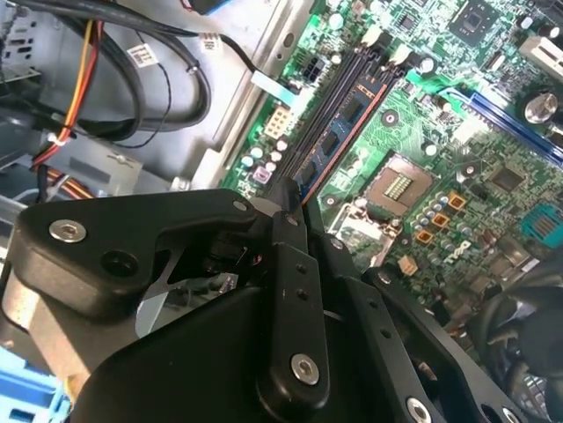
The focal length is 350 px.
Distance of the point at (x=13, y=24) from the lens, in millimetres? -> 205
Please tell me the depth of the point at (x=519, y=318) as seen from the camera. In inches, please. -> 9.2
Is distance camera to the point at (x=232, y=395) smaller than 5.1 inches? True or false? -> True
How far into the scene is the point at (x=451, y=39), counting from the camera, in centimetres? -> 21.4
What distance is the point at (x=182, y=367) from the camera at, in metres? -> 0.060
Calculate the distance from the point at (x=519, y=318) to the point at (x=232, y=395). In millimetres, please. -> 247
